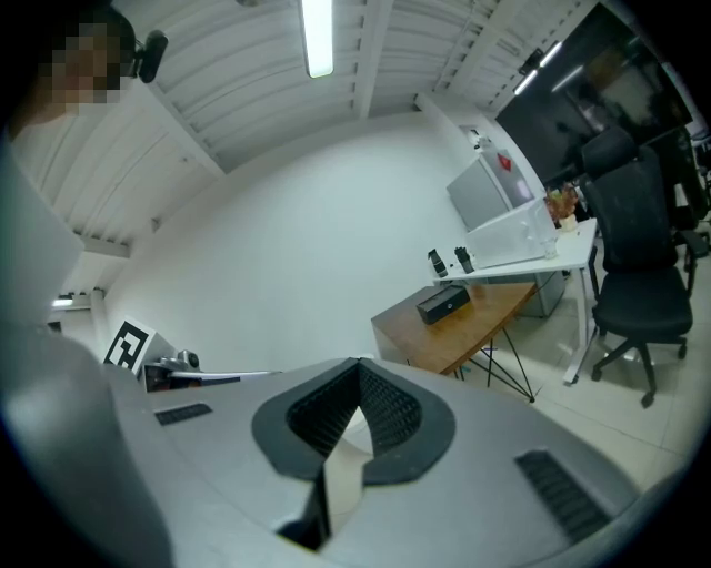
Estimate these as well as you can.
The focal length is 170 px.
Between the spot at (506, 254) and the spot at (291, 142), the one lying at greater depth is the spot at (291, 142).
distance from the spot at (222, 250) to the spot at (291, 142) is roughly 1.33 m
Of the spot at (421, 363) and the spot at (292, 274), the shallower in depth is the spot at (421, 363).
The camera depth at the spot at (222, 250) is 1.32 m.
The real-world distance between the spot at (292, 274) and the spot at (358, 328) is approximately 0.73 m.
Seen from the camera, the spot at (246, 186) lies at a depth of 1.37 m.
The direct distance between the spot at (506, 254) and the spot at (246, 186) works out to 2.18 m.
In camera coordinates, the spot at (358, 328) has a depth of 1.41 m.
